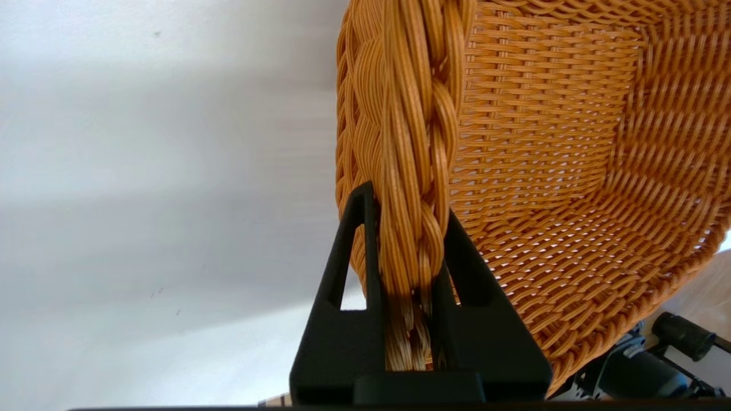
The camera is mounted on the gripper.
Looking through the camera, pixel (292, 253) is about 245 millimetres away.
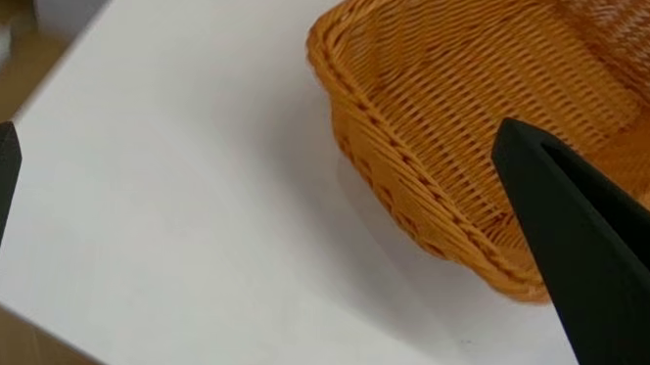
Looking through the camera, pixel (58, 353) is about 958 millimetres away.
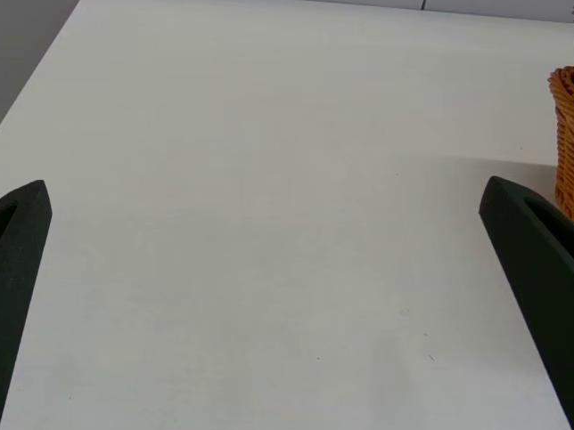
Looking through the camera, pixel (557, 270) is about 101 millimetres away.
